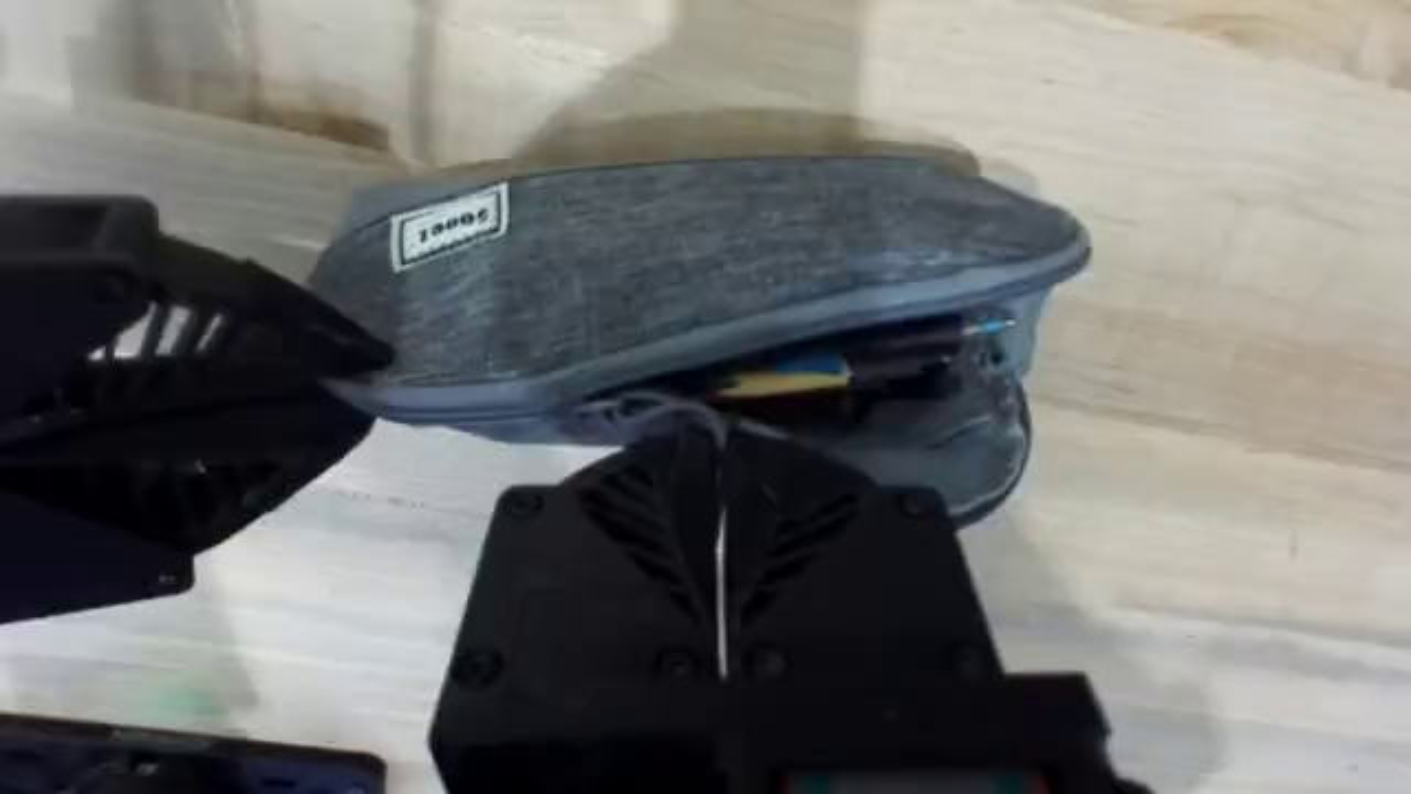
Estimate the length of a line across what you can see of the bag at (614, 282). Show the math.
True size: about 22.6 cm
Opposite edges: (337, 234), (1030, 356)
Size in pixels = sqrt((1030 - 337)^2 + (356 - 234)^2) = 704 px
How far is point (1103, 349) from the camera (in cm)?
30.8
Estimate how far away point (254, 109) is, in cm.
25.9
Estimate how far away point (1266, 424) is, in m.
0.326
